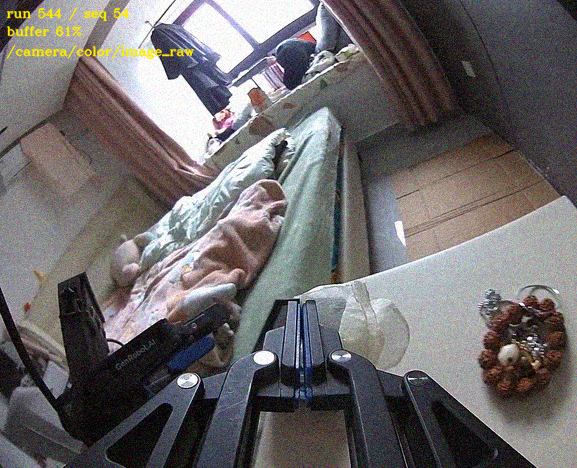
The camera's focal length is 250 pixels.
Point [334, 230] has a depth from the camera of 66.4 cm.
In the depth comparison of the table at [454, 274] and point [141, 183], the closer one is the table at [454, 274].
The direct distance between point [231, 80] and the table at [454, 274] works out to 246.1 cm.
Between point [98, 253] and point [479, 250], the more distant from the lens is point [98, 253].
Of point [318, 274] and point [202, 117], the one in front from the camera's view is point [318, 274].
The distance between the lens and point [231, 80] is 200.3 cm.
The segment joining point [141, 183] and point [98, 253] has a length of 82.2 cm.
